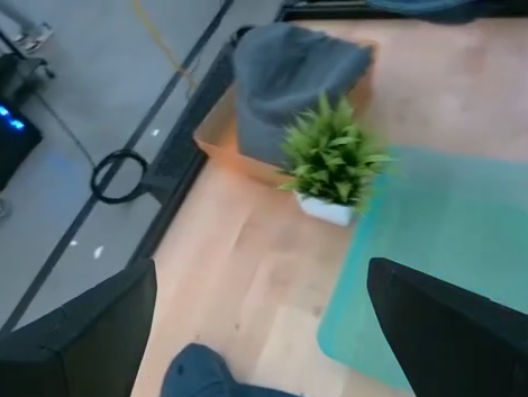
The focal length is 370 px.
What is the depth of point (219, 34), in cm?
226.8
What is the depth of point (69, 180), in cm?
200.3
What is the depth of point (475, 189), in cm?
41.5
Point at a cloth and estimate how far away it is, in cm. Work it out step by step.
Position in the image: (297, 65)
Opposite edges: (269, 164), (311, 30)
Apparent span = √((311 - 269)² + (164 - 30)²) = 140 px
Real span ≈ 18.4 cm
Distance from the camera = focal length · real span / apparent span = 370 · 18.4 / 140 = 48.6 cm
